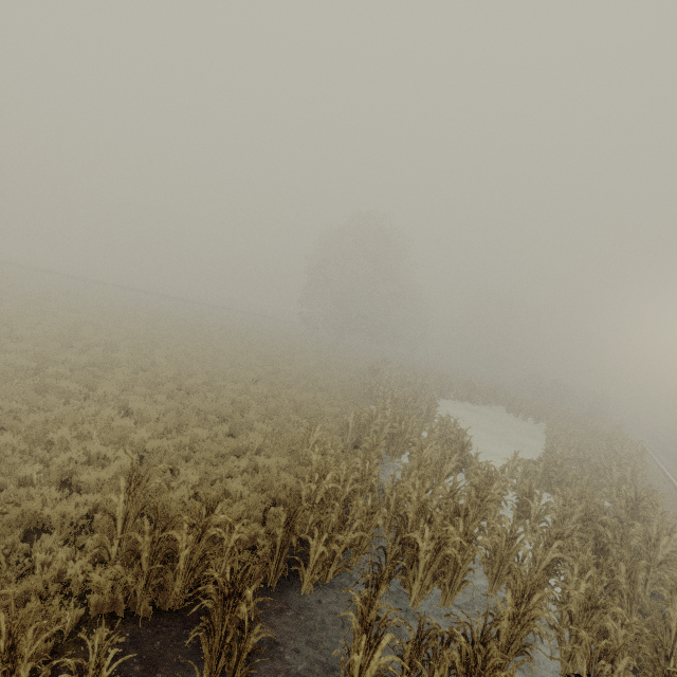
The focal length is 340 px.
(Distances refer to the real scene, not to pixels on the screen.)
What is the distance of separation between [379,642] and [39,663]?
4105 millimetres

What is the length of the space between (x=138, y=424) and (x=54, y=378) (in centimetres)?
417

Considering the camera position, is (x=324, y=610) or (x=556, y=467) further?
(x=556, y=467)

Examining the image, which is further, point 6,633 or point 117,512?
point 117,512

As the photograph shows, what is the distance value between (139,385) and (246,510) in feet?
26.8

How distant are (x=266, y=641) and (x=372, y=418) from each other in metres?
8.45

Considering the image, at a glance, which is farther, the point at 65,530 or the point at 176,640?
the point at 65,530

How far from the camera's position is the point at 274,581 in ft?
19.6

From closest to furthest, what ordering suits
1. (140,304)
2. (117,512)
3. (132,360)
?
(117,512), (132,360), (140,304)

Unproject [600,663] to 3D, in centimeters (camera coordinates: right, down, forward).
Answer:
(358, 444, 462)

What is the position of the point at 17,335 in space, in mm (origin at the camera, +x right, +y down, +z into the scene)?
(-13960, -115, 14719)

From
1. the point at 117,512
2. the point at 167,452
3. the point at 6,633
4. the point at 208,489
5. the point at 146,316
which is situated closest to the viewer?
the point at 6,633

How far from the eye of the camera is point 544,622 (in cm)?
707

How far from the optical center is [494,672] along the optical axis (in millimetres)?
4020

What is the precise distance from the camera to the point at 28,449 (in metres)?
7.18

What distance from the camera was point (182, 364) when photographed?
17172 millimetres

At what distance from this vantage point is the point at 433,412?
720 inches

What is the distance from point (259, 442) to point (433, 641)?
6790mm

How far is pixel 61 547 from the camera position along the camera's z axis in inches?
211

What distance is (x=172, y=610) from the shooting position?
201 inches

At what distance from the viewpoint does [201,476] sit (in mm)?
7977
